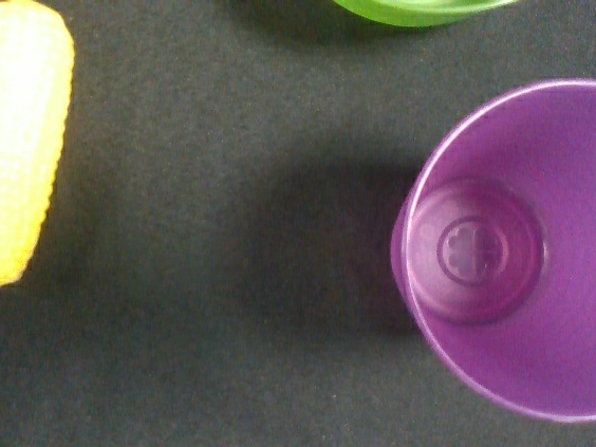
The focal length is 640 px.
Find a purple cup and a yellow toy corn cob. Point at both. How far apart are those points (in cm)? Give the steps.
Purple cup: at (524, 254), depth ≈ 22.3 cm
Yellow toy corn cob: at (8, 137), depth ≈ 20.3 cm
Difference in the image plane ≈ 17.3 cm
Depth difference = 22.3 − 20.3 = 2.0 cm
Distance = √(difference in the image plane² + depth difference²) = √(17.3² + 2.0²) = 17.4 cm
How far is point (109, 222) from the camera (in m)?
0.231
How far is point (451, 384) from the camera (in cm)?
22.9
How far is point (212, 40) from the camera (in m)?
0.229
